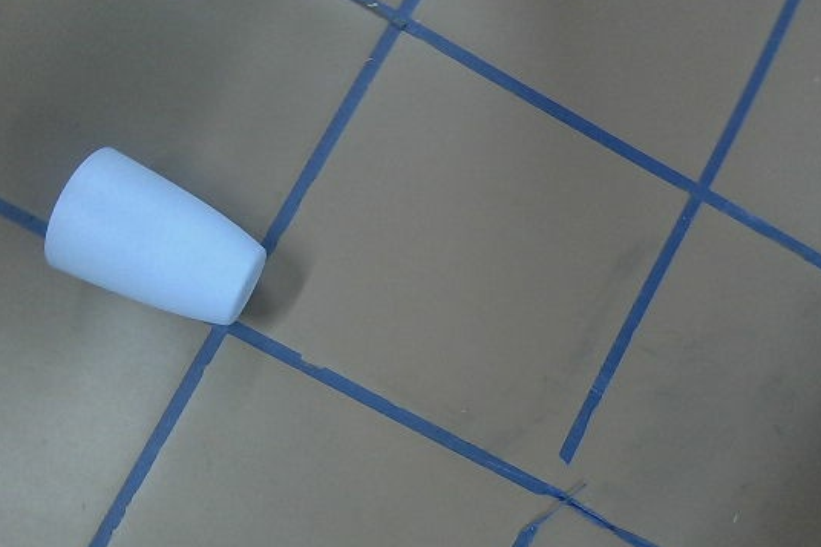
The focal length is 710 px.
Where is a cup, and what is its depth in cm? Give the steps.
Location: (127, 232)
Edge pixels: (129, 296), (182, 191)
Apparent span = √((182 − 129)² + (296 − 191)²) = 118 px
Actual span ≈ 6.8 cm
Depth = focal length × actual span / apparent span = 710 × 6.8 / 118 = 40.9 cm
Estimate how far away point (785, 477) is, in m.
0.50
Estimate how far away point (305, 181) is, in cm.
47.6
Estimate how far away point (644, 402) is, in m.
0.49
